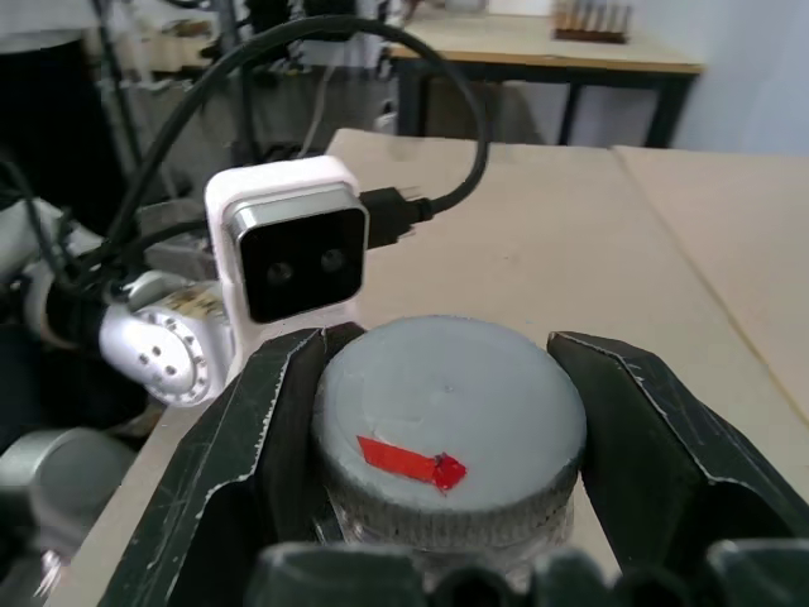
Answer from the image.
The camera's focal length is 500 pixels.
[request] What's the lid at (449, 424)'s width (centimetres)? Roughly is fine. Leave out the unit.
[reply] 4
